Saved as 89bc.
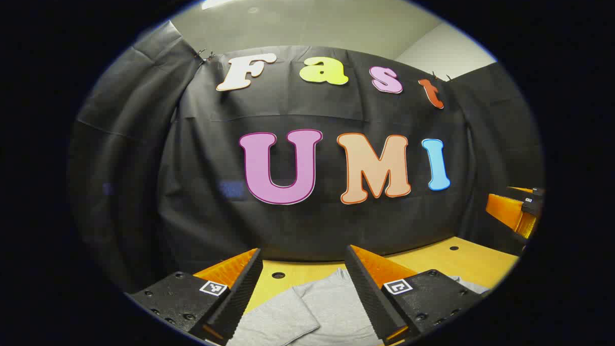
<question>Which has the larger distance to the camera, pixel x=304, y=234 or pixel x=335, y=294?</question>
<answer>pixel x=304, y=234</answer>
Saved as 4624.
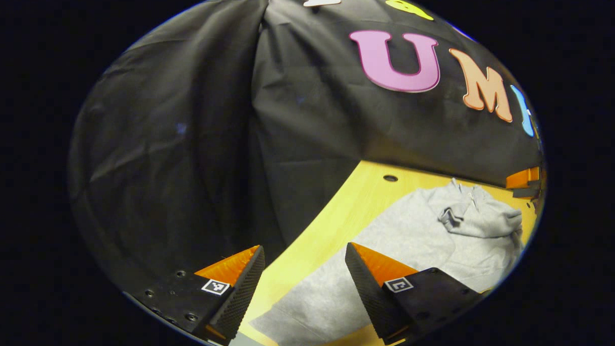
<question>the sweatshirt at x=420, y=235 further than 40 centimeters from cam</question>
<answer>No.</answer>
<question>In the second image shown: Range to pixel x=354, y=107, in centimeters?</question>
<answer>52.7</answer>
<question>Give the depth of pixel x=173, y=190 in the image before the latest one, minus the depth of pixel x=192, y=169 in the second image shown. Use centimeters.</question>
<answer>15.9</answer>
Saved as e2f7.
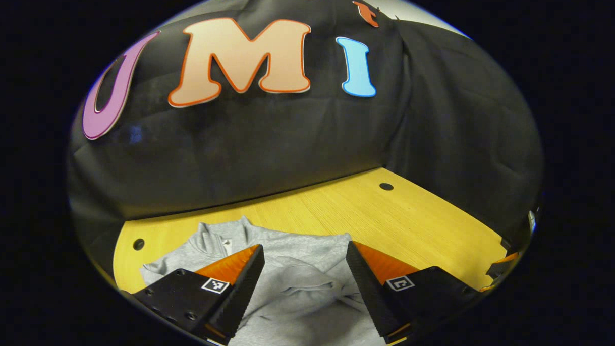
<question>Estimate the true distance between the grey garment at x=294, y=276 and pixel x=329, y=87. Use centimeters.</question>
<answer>52.5</answer>
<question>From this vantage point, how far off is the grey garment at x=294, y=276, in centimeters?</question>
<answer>22.1</answer>
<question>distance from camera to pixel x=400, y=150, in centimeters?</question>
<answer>70.6</answer>
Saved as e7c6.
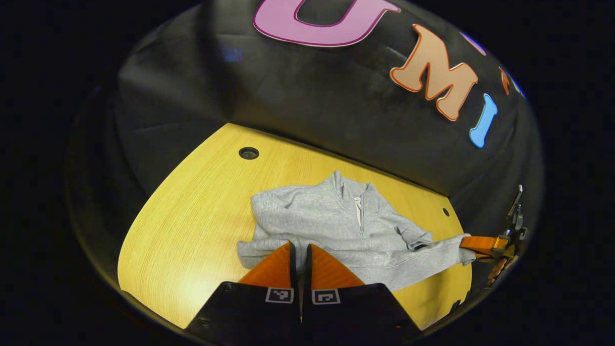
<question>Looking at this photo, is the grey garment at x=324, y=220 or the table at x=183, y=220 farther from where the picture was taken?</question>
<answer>grey garment</answer>
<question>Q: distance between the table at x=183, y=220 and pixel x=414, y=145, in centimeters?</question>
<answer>61.5</answer>
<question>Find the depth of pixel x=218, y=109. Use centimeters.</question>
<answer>34.5</answer>
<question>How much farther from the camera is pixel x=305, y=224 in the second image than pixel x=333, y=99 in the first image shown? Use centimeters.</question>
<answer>12.3</answer>
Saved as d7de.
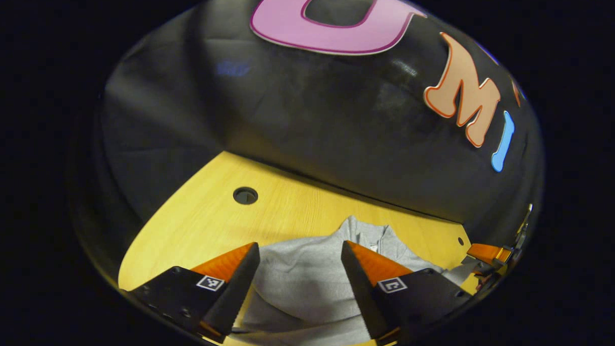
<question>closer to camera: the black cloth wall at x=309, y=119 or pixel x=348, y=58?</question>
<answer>pixel x=348, y=58</answer>
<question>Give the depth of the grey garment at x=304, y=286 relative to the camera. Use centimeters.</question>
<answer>19.2</answer>
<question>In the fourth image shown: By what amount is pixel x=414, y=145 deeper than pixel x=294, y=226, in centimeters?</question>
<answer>14.4</answer>
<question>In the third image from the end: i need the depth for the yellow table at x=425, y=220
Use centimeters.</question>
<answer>36.9</answer>
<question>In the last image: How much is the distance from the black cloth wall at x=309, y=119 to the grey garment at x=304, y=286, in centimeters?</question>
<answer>31.2</answer>
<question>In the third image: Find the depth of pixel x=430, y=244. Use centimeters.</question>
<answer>28.0</answer>
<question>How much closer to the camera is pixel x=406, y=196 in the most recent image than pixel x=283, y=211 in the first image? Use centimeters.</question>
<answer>21.9</answer>
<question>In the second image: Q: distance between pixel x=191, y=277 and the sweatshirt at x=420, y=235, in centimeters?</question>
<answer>35.3</answer>
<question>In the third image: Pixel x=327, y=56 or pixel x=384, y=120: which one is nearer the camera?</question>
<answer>pixel x=327, y=56</answer>
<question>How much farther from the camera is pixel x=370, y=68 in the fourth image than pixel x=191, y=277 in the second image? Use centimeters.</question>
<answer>21.2</answer>
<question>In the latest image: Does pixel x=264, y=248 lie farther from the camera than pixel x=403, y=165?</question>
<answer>No.</answer>
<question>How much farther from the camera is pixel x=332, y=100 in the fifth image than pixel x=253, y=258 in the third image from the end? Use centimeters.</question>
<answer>13.5</answer>
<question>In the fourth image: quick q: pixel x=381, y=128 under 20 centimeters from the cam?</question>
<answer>No.</answer>
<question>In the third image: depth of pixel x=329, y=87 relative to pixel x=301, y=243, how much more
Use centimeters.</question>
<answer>10.4</answer>
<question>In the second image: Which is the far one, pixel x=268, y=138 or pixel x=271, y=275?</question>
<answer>pixel x=268, y=138</answer>
